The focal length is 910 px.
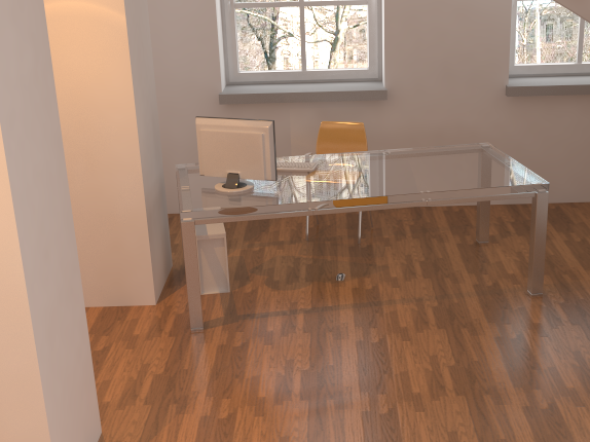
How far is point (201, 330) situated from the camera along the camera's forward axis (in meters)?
5.48

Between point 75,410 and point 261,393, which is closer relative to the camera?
point 75,410

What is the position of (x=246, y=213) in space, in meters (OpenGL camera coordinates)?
(-0.28, 0.04, -5.30)

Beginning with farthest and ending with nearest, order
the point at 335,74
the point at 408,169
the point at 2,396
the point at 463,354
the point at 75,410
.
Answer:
1. the point at 335,74
2. the point at 408,169
3. the point at 463,354
4. the point at 75,410
5. the point at 2,396

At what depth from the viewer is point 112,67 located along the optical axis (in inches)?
213

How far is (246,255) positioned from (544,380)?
2.65 meters

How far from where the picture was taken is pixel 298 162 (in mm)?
6097

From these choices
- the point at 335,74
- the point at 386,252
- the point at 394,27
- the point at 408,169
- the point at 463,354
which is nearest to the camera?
the point at 463,354

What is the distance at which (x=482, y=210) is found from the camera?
6.63 m

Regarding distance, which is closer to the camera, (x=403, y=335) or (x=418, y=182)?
(x=403, y=335)

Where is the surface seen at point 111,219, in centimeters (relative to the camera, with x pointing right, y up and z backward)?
(-113, 1, -570)

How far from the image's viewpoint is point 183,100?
24.3ft

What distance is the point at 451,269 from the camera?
6.25 m

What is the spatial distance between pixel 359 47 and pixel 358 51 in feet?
0.14

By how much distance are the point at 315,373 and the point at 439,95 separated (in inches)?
127

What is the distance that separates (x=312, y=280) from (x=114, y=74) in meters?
1.87

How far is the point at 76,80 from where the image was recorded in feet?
17.9

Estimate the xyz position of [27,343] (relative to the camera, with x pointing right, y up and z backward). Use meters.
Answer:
(-1.02, -0.47, -3.51)

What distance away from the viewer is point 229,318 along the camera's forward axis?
5.64 m

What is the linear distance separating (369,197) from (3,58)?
2585 mm

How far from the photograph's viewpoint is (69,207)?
4.04m

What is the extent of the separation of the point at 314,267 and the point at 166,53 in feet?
7.20
